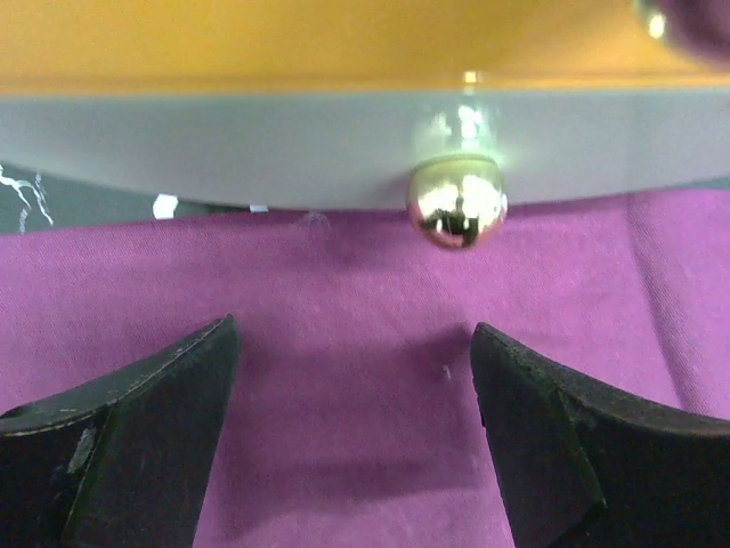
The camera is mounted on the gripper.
### fingertips—the purple cloth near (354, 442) distance in centimeters? Reply in plain English.
Distance from the fingertips to the purple cloth: 3.6 centimetres.

